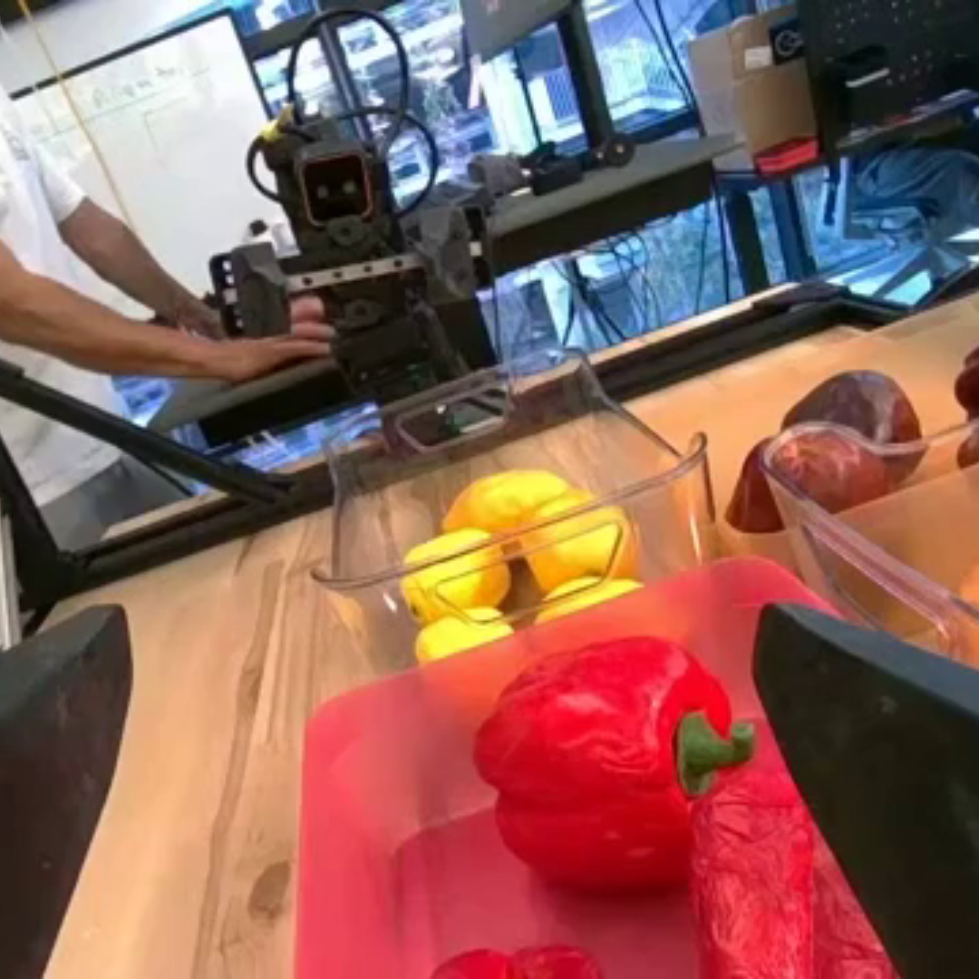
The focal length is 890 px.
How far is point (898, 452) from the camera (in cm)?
36.0
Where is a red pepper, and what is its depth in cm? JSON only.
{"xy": [607, 722], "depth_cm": 27.4}
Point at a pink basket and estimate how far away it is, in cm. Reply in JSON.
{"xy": [420, 893], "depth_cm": 32.8}
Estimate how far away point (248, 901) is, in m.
0.358
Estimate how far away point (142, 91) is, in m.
3.048
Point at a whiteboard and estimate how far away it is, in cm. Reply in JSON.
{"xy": [172, 107], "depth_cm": 306.7}
